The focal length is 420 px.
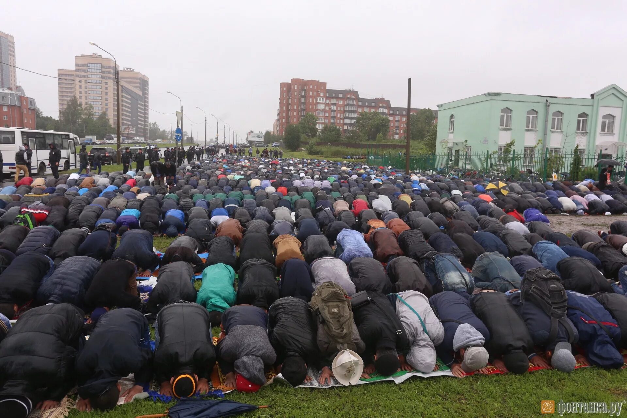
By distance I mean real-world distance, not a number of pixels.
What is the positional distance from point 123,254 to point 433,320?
578cm

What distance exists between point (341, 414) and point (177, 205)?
971 cm

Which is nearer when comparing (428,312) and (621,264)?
(428,312)

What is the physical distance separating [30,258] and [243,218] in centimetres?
538

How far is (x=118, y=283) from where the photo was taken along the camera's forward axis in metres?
6.18

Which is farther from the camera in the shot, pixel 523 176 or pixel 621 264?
pixel 523 176

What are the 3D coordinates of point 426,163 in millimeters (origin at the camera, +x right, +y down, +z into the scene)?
(9133, -3692, 33938)

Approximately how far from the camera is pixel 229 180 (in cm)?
1867

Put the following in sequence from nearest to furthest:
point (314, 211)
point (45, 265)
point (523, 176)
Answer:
point (45, 265) → point (314, 211) → point (523, 176)

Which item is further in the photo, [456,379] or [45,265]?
[45,265]

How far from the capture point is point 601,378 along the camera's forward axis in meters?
5.00

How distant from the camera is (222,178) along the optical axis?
18922 millimetres

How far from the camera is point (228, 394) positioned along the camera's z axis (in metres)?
4.66

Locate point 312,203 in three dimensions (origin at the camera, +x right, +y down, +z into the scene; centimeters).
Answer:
(-4, -18, 1410)

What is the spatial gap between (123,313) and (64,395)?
976mm

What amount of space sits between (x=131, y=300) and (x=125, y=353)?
195 centimetres

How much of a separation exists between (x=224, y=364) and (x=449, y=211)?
10.2m

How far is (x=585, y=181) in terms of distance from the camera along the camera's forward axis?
2041 centimetres

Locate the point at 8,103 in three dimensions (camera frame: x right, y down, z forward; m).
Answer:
(-47.07, -16.33, 65.19)

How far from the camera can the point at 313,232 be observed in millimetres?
9961

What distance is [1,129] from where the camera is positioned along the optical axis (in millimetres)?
22016

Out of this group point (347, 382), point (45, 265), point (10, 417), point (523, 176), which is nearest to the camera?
point (10, 417)

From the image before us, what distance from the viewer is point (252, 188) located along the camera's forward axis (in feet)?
57.3
